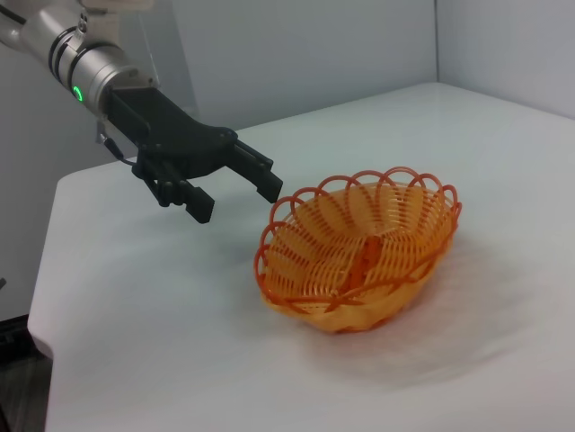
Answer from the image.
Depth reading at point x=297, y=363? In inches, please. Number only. 13.8
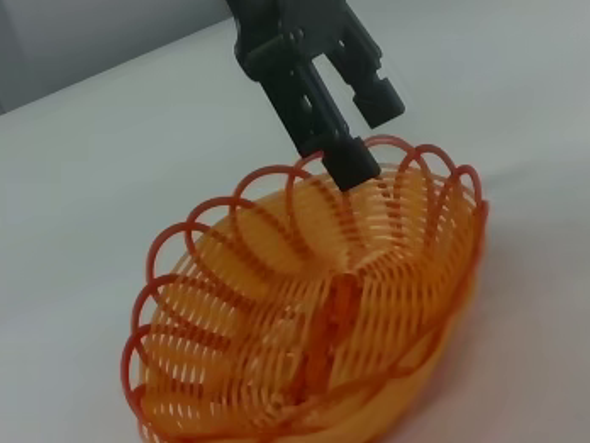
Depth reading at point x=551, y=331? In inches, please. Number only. 16.2
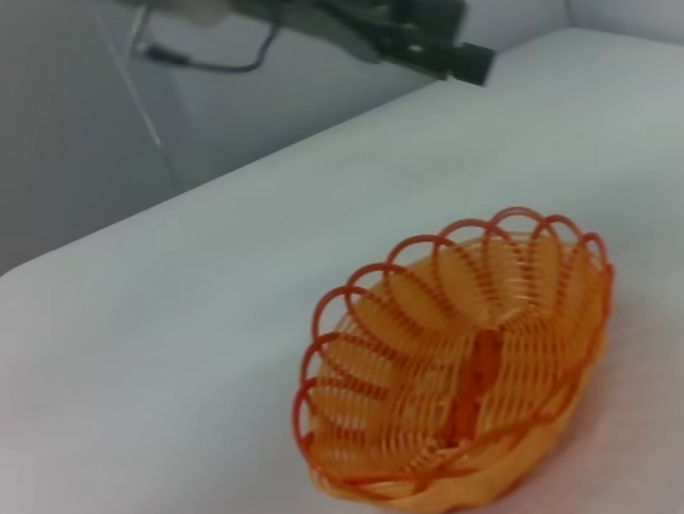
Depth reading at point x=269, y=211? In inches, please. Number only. 29.1
